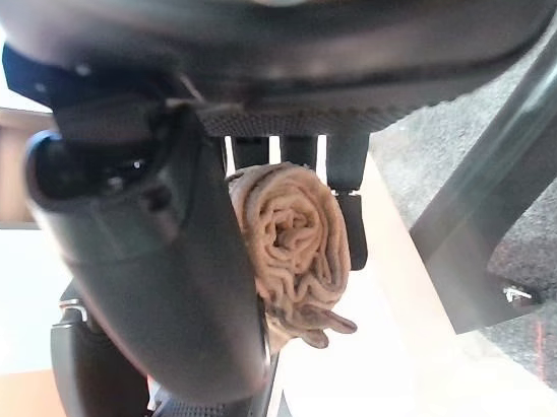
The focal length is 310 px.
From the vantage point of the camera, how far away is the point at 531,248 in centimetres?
56.1

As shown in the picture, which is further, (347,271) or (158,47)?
(347,271)

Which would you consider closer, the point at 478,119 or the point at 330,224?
the point at 330,224

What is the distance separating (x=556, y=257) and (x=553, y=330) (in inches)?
4.86

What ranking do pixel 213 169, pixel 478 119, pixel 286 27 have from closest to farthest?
pixel 286 27, pixel 213 169, pixel 478 119

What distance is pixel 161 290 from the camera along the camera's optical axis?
6.6cm

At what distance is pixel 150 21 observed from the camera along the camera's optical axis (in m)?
0.046

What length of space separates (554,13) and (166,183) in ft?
0.235

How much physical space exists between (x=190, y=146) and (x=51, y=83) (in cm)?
2.5

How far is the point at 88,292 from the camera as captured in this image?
6.4cm

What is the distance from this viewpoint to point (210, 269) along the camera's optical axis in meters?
0.071

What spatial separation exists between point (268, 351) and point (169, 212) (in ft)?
0.204

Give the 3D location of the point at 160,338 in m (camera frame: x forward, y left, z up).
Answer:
(0.072, 0.029, -0.031)

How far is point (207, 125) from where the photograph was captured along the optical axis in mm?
71

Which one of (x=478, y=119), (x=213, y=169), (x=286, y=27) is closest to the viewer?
(x=286, y=27)

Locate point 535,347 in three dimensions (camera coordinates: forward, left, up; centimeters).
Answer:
(54.3, -45.1, -24.6)

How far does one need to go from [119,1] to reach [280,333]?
0.304ft

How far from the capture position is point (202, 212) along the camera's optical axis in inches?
2.65

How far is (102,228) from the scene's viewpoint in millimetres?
57

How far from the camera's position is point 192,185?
6.4 centimetres

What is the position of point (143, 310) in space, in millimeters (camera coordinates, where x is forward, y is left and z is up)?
(67, 30, -23)

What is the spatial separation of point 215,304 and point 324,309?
0.039 meters

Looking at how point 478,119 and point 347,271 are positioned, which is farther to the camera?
point 478,119
